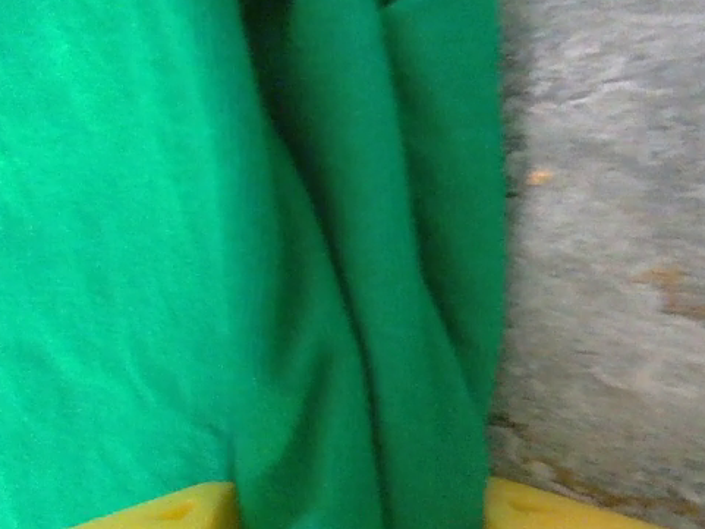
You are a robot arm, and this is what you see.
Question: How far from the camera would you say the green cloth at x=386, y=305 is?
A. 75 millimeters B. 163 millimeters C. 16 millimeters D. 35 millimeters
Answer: A.

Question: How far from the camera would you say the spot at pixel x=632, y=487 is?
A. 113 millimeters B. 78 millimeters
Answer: B.

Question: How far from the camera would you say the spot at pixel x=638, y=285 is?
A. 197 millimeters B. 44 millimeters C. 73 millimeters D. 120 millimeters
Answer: C.

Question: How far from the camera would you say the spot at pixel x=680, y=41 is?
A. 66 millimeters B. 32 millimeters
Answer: A.

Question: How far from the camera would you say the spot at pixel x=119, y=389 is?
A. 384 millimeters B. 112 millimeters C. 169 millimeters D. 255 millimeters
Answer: B.

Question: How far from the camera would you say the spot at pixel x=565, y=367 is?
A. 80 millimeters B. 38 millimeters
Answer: A.

